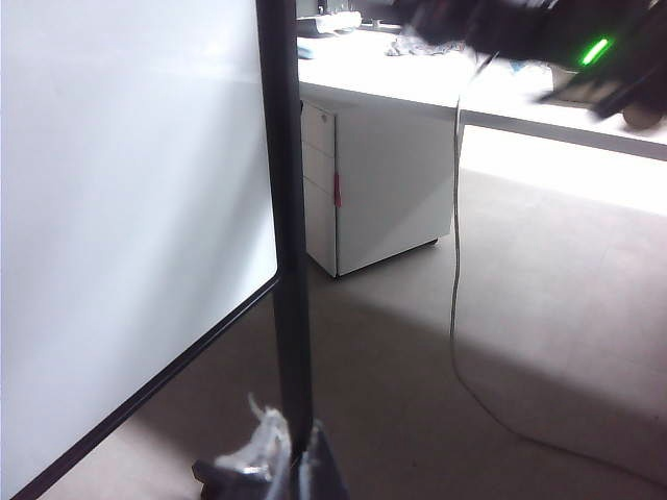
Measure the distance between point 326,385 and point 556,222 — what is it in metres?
1.216

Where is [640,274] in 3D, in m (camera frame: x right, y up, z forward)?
(1.001, -0.078, 1.597)

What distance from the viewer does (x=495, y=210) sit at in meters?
1.987

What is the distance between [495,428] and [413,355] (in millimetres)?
280

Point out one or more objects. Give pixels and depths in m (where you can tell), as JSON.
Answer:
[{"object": "white desk", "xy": [438, 84], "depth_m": 0.910}, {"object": "cable", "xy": [458, 261]}, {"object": "white drawer cabinet", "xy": [365, 188], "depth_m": 1.445}]

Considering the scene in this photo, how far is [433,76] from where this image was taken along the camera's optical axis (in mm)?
967

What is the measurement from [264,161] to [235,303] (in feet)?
0.467

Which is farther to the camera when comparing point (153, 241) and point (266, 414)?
point (266, 414)

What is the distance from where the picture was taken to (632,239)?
5.855 ft

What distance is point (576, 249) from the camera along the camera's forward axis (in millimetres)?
1731

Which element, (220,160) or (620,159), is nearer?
(220,160)

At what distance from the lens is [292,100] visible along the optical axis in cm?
43.6

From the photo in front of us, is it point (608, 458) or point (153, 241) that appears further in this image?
point (608, 458)

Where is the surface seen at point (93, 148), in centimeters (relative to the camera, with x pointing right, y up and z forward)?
(-15.3, 6.3, 29.3)

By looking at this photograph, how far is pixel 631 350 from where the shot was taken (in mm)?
1305

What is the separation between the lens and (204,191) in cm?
39.0

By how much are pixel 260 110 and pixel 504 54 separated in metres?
0.210

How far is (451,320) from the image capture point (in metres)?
1.412
